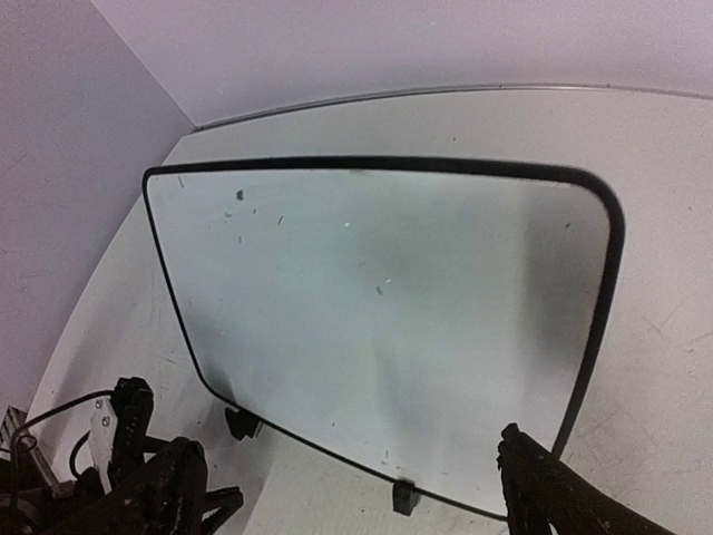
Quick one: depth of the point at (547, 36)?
37.1cm.
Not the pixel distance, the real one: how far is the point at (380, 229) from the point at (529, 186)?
6.8cm.
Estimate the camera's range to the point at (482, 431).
19.3cm.
